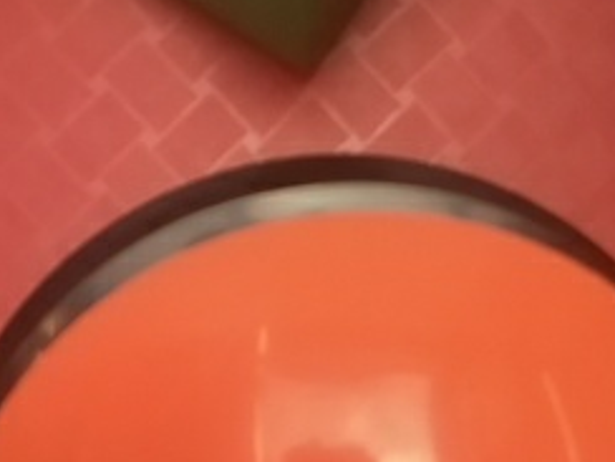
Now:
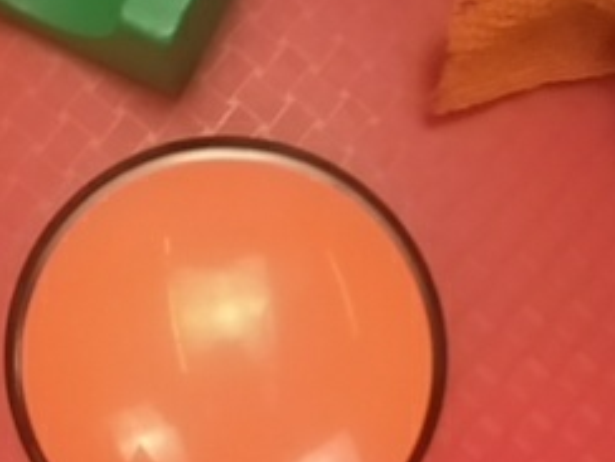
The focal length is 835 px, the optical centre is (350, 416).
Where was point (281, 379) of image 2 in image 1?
out of view
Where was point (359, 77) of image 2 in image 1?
out of view
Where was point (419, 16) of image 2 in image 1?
out of view
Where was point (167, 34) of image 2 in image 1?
out of view
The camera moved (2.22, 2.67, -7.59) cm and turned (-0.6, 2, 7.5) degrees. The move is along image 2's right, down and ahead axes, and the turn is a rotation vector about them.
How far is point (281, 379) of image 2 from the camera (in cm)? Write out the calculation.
Same point in image 1: out of view, so can't triangulate
Depth ≈ 14.2 cm
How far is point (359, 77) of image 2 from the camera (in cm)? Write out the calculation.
Same point in image 1: out of view, so can't triangulate
Depth ≈ 17.2 cm
